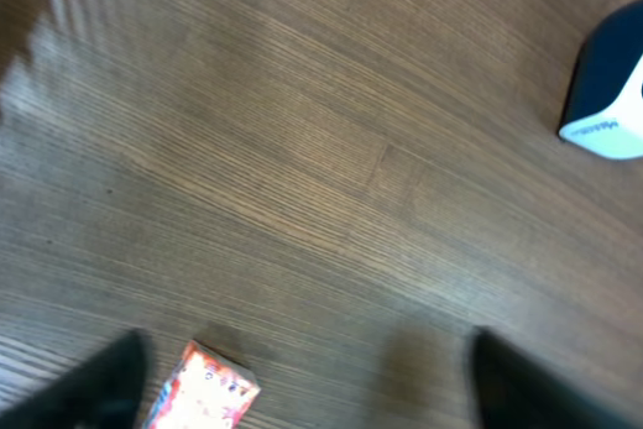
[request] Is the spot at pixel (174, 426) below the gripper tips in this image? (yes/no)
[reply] Yes.
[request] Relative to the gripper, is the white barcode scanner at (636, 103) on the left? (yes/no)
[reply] no
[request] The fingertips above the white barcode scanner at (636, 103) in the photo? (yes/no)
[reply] No.
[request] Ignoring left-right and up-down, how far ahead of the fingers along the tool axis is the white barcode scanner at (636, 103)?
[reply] 24.3 cm along the approach axis.
